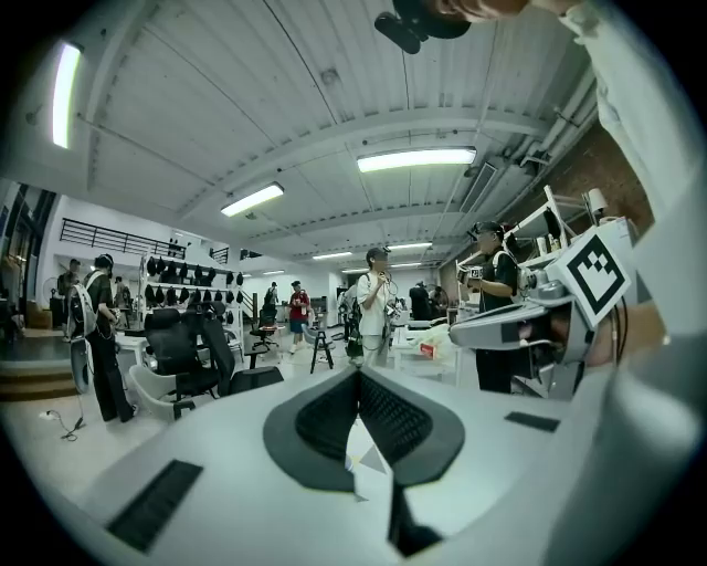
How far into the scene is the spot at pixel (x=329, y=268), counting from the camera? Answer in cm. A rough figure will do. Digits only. 477
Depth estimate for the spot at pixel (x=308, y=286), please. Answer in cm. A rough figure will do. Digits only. 487
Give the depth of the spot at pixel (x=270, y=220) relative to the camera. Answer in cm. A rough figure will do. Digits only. 287
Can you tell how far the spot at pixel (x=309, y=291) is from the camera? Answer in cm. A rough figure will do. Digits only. 486
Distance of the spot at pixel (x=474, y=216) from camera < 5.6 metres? Yep.
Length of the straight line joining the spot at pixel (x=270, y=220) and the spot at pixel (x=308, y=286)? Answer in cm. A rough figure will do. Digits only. 240
